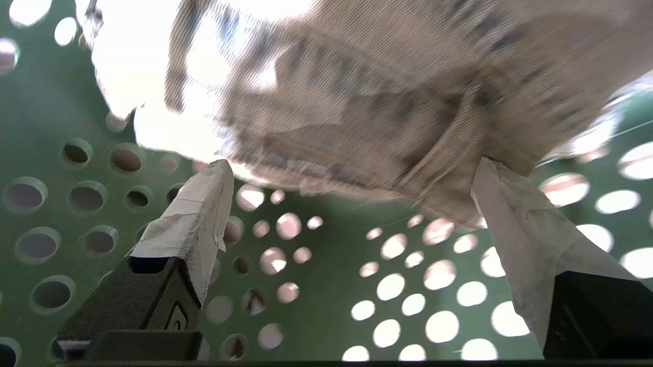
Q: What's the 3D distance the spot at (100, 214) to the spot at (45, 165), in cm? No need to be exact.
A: 4
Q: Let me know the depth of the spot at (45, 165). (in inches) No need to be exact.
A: 7
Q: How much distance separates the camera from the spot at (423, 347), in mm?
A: 181
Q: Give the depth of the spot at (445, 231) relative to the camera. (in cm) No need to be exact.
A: 21
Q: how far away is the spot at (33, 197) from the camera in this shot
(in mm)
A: 161
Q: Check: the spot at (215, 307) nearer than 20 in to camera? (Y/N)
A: Y
